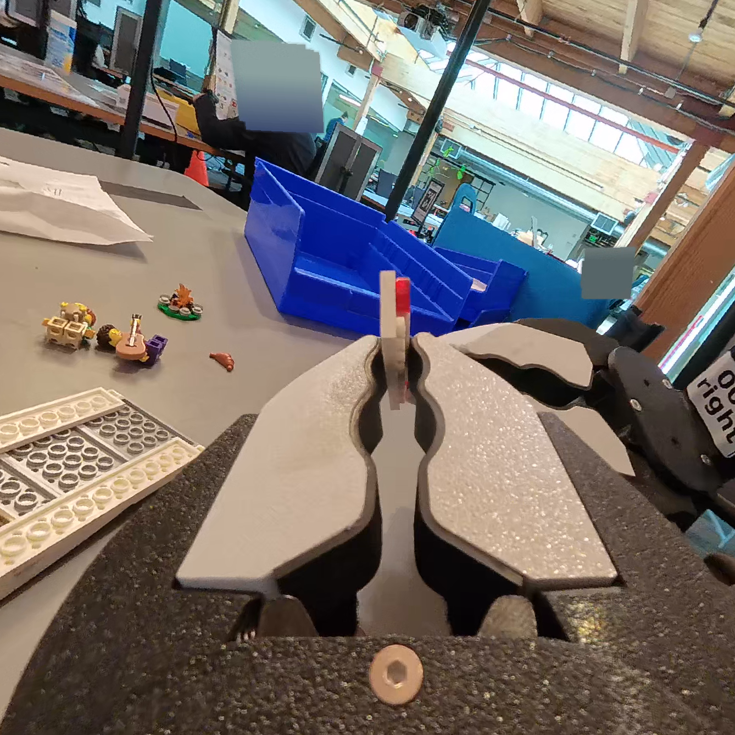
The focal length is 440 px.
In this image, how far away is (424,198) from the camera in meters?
3.109

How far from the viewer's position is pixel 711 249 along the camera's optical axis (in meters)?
1.363

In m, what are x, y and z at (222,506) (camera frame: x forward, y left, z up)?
(0.076, 0.024, -0.023)

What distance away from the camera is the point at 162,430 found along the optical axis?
23.1 centimetres

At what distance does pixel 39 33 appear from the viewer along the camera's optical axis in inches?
83.74

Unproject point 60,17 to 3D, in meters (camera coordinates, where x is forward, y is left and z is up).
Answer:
(1.933, 1.239, 1.421)

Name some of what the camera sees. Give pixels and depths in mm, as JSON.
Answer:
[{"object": "thin white plate", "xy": [388, 309], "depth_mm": 98}, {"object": "grey table", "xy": [15, 280], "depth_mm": 309}, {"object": "blue bin", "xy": [328, 257], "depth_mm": 719}]

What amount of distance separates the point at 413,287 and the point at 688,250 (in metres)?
1.312

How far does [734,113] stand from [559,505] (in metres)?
6.673

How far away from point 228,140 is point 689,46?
5075mm

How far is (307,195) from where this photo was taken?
666 mm

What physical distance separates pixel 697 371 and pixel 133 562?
29.58 inches

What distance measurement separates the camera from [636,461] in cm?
16.7

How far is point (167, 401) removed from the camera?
10.46 inches

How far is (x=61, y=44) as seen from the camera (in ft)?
6.470
